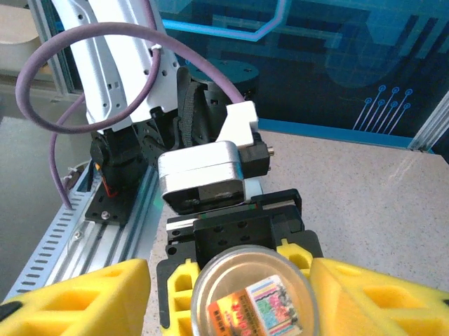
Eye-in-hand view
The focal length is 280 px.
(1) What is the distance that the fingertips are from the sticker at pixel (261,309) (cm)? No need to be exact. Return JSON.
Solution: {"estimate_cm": 2}
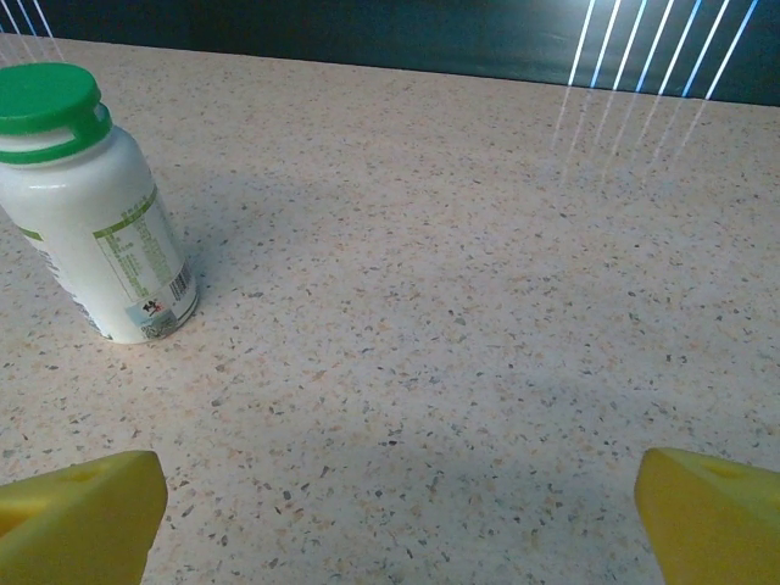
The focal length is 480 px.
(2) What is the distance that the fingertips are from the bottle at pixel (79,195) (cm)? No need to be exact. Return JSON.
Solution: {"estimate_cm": 14}
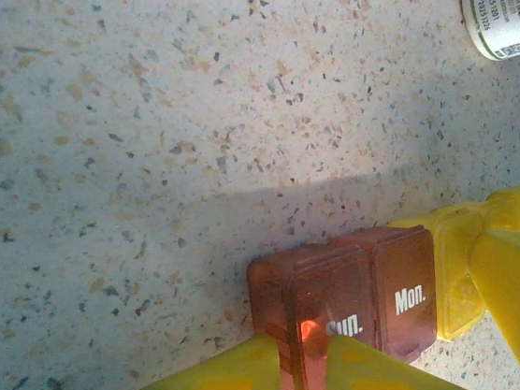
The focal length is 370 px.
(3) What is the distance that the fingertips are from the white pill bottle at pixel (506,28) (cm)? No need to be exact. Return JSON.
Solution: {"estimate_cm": 15}
